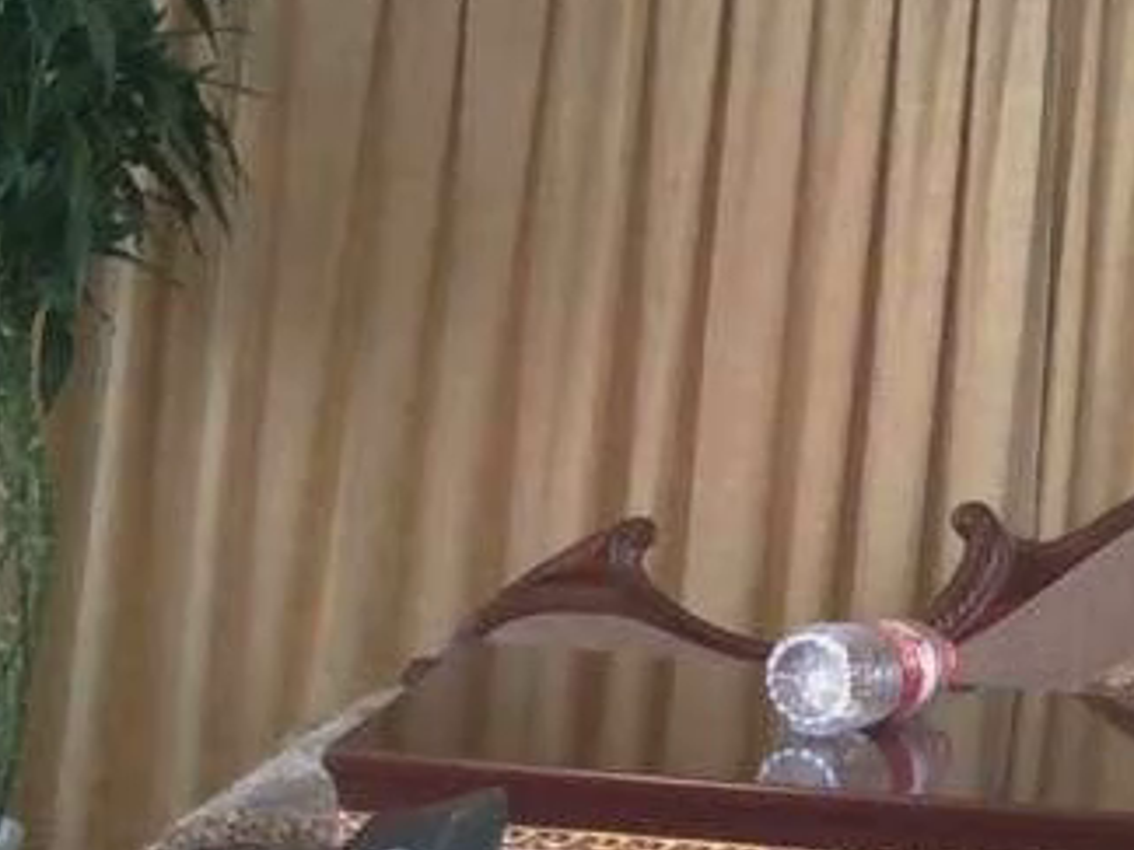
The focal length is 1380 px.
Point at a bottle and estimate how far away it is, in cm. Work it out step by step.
Location: (841, 680)
Opposite edges: (858, 625), (864, 727)
Apparent span = √((864 - 858)² + (727 - 625)²) = 102 px
Actual span ≈ 5.7 cm
Depth = focal length · actual span / apparent span = 1380 · 5.7 / 102 = 77.1 cm
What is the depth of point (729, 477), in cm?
278.5
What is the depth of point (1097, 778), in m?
0.736
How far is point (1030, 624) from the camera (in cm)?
226.6
